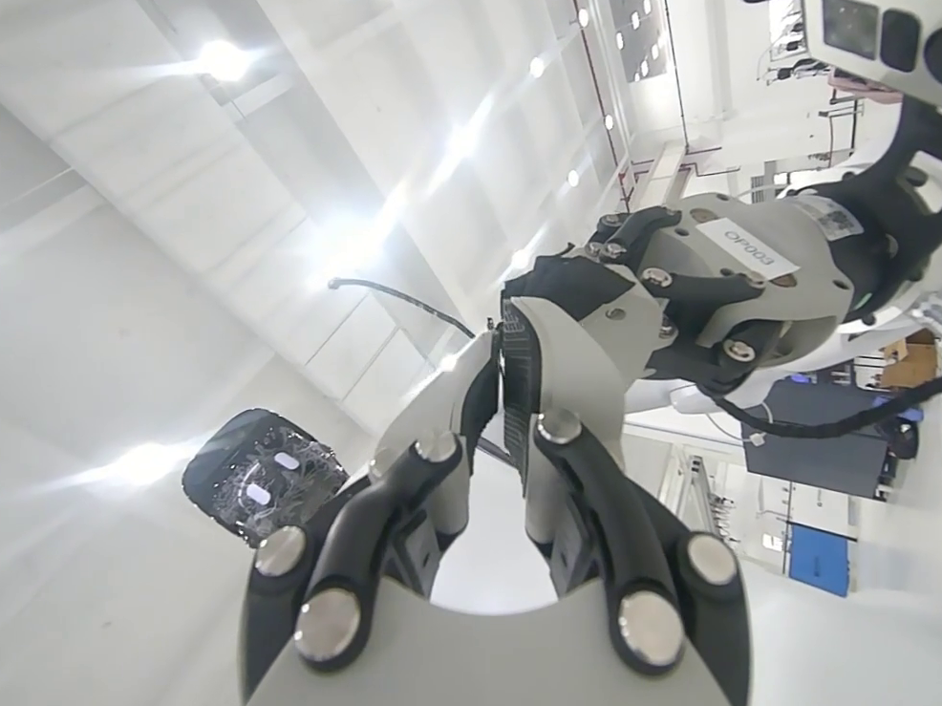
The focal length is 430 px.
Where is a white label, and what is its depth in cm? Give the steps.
Pixel: (729, 235)
Edge pixels: (707, 222), (784, 274)
Apparent size = sqrt((784 - 707)^2 + (274 - 222)^2) = 93 px
Real size: about 3.4 cm
Distance from the camera = focal length * real size / apparent size = 430 * 3.4 / 93 = 15.7 cm
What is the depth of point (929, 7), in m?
0.096
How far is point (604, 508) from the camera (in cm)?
7.2
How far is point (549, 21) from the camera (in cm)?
620.0
